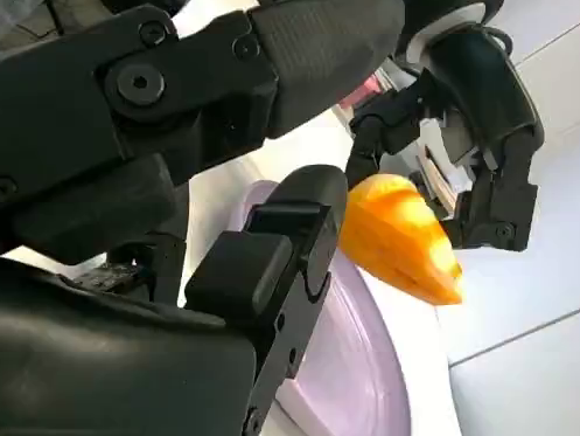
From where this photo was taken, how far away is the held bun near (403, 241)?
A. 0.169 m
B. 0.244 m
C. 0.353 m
B
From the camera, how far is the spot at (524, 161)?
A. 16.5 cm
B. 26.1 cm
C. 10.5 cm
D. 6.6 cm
B
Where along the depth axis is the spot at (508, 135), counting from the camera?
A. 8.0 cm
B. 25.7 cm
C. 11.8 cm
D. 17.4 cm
B
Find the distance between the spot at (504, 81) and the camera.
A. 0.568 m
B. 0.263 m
B
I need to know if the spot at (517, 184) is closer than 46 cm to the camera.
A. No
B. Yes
B
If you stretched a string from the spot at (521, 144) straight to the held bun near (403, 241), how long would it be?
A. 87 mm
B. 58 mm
A
